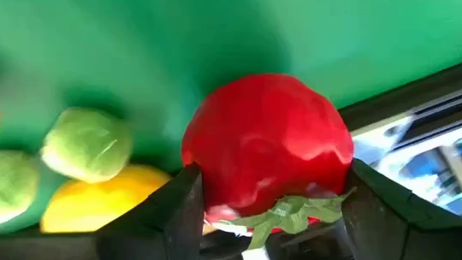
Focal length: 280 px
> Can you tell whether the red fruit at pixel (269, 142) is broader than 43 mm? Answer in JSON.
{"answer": true}
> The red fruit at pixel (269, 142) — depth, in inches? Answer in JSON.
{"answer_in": 3.4}
